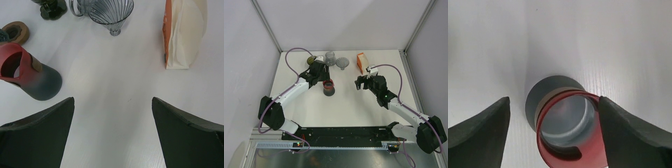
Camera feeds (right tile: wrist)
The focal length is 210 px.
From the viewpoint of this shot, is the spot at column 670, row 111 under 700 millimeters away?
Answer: yes
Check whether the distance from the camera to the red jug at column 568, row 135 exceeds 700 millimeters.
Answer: no
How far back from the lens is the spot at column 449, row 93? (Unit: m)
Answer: Looks like 0.279 meters.
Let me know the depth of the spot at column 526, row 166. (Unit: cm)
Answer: 30.2 centimeters.
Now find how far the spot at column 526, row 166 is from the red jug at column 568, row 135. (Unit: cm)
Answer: My estimate is 7.4 centimeters.
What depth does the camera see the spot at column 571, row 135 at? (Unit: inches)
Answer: Close to 12.0 inches.
